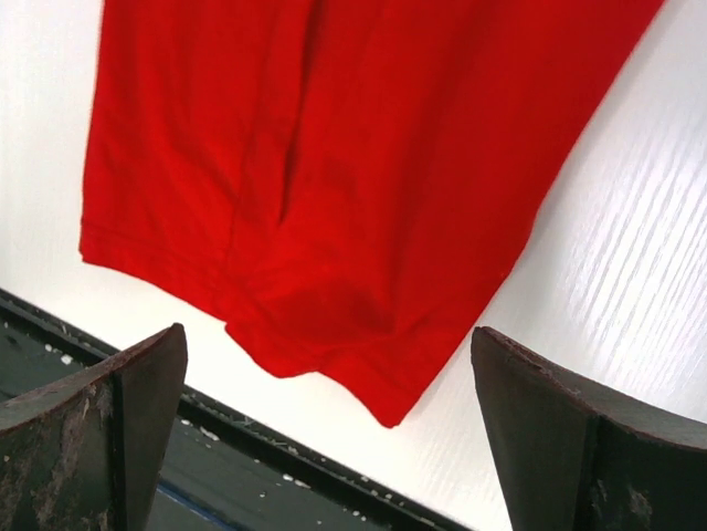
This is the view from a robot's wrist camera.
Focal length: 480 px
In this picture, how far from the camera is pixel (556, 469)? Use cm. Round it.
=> Around 9 centimeters
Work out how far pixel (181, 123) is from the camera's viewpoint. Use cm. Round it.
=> Around 25 centimeters
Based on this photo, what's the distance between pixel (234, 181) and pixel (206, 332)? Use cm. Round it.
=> Around 10 centimeters
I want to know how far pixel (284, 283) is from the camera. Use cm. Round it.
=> Around 25 centimeters
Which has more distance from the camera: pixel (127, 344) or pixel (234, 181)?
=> Pixel (127, 344)
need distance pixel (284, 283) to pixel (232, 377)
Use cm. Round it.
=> Around 8 centimeters
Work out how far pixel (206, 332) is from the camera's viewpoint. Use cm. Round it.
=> Around 29 centimeters
